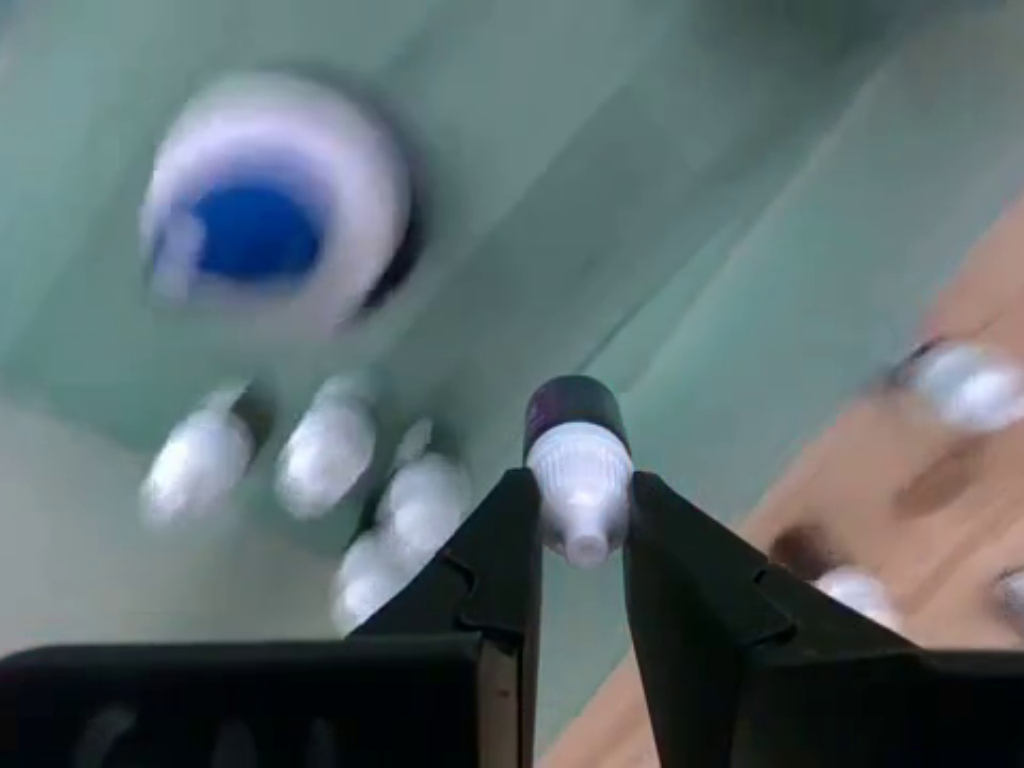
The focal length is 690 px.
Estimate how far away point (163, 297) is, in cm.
17.3
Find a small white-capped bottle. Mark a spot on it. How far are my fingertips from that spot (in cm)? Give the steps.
Where the fingertips would meet: pixel (598, 510), depth: about 11.0 cm
Small white-capped bottle: pixel (331, 440), depth: about 16.4 cm
Ahead = object depth - fingertip depth = 16.4 - 11.0 = 5.4 cm
Right of the fingertips: about -5.8 cm
Down from the fingertips: about -0.7 cm
Distance = sqrt(ahead^2 + right^2 + down^2) = sqrt(5.4^2 + (-5.8)^2 + (-0.7)^2) = 8.0 cm
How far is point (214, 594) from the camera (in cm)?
20.0
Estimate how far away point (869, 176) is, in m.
0.183
